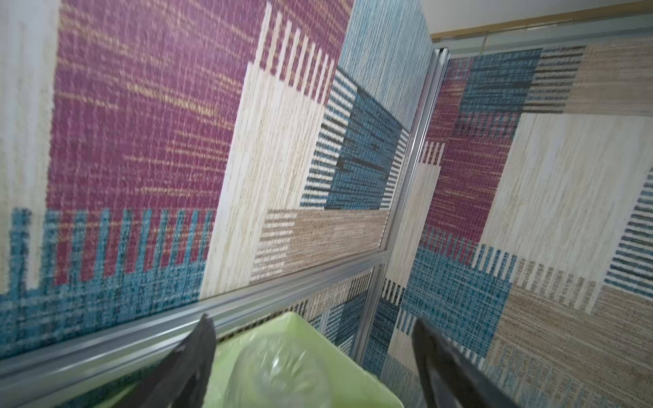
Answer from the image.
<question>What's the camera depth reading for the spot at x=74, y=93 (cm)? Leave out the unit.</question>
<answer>15.9</answer>
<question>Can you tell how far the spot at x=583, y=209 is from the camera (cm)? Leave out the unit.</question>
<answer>45.7</answer>
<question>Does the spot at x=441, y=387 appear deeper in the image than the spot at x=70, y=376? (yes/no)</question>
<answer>no</answer>
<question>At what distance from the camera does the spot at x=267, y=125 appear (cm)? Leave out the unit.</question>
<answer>28.2</answer>
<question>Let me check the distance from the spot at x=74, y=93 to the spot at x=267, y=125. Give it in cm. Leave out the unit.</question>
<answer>16.6</answer>
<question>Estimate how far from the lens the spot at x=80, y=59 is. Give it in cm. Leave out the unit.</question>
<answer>15.6</answer>
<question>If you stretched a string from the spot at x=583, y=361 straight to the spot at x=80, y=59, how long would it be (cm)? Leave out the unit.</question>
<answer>85.4</answer>
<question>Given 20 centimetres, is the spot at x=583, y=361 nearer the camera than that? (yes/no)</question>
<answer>no</answer>
